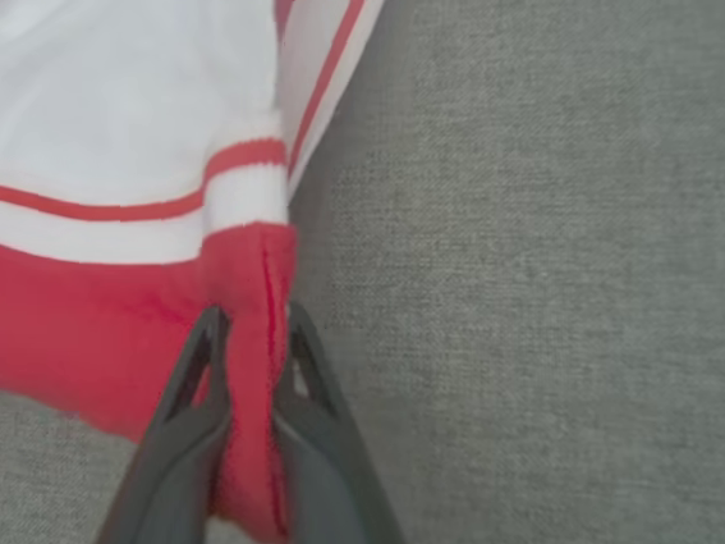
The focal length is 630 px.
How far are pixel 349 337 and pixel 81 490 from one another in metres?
0.068

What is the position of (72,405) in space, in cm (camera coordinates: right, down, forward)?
(-6.2, 2.9, 12.8)

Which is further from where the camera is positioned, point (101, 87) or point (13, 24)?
point (13, 24)

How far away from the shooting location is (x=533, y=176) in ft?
0.429

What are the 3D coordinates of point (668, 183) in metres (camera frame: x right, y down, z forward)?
(0.055, -0.016, 0.127)

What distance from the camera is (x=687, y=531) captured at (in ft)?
0.365

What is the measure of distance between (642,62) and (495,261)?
0.049 meters

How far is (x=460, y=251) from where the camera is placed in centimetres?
12.8

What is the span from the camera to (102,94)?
136 mm

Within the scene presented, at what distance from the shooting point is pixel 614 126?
0.430 ft

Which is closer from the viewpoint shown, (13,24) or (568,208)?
(568,208)

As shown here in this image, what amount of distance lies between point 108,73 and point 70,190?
29mm

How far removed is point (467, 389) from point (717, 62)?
7.8 cm

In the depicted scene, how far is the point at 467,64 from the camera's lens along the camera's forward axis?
140 mm

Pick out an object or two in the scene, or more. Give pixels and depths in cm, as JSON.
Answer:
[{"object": "folded white sleeve", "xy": [114, 77], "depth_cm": 13.6}]

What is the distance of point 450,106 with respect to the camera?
13.8 cm

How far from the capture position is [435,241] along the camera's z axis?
12.9cm

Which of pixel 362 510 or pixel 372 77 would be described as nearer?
pixel 362 510
